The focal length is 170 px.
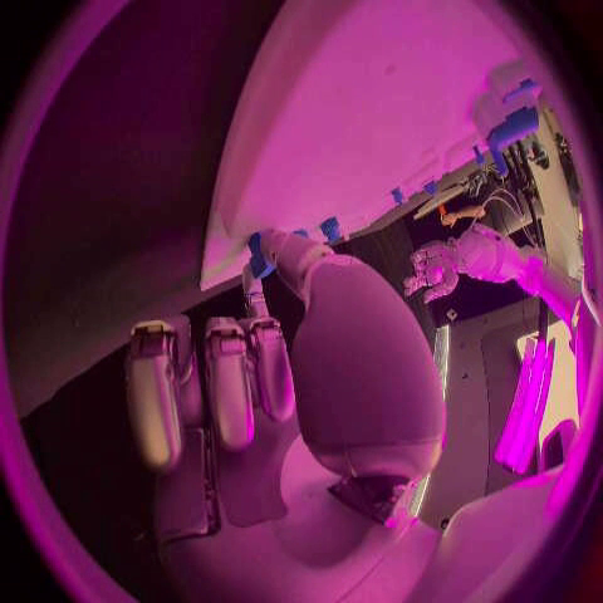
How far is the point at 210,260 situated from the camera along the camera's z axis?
0.13 meters

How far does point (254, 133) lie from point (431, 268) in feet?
1.56

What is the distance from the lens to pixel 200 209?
0.08 metres

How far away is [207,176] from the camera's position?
0.217 feet

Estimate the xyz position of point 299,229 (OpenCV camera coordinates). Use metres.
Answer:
(0.003, -0.053, 0.151)

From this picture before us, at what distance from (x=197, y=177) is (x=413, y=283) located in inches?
18.88

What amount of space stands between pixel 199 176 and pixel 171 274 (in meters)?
0.09

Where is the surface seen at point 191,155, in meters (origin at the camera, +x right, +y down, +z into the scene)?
(-0.043, -0.047, 0.051)

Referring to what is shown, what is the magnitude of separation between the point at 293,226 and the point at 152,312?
0.580 feet

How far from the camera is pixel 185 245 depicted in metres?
0.10

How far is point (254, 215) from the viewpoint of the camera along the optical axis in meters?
0.08

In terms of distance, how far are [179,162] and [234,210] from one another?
0.03 m

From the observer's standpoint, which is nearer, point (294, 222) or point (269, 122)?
point (269, 122)

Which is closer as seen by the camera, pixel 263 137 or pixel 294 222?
pixel 263 137

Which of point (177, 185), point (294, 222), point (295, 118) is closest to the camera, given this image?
point (295, 118)

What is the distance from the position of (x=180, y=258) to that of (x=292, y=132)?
113 millimetres

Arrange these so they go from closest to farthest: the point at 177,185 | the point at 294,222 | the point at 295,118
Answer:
the point at 295,118, the point at 177,185, the point at 294,222

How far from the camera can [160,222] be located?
71 mm

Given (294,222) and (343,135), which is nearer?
(343,135)

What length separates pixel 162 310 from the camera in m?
0.17

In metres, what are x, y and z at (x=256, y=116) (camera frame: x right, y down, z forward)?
(-0.012, -0.044, 0.038)

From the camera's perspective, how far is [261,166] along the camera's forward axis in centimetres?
4.9

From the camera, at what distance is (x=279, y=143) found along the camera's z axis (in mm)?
43
